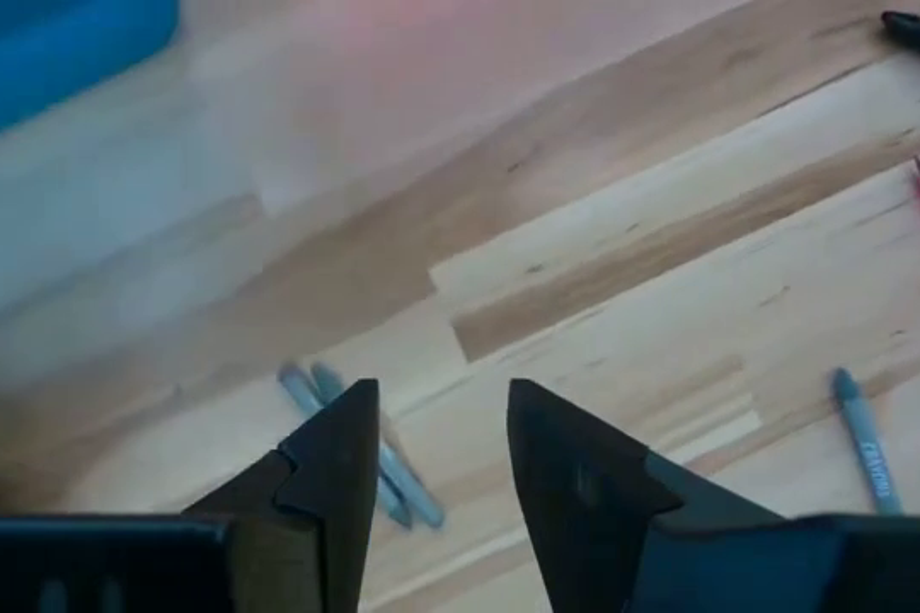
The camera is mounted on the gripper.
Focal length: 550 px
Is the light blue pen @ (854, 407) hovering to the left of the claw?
no
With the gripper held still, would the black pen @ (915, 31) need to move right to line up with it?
no
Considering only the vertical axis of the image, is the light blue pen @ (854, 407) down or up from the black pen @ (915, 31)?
down
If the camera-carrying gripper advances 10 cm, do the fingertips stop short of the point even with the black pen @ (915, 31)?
yes
